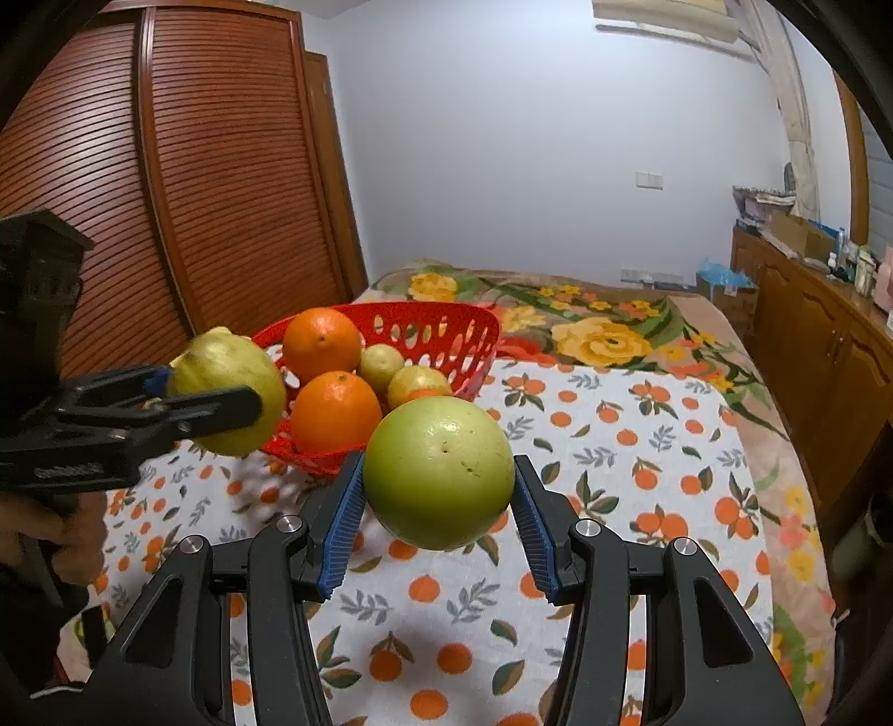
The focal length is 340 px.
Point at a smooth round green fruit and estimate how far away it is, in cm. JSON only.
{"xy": [441, 471], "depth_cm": 8.7}
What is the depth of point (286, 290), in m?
1.14
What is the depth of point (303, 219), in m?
1.16
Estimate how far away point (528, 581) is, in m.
0.18
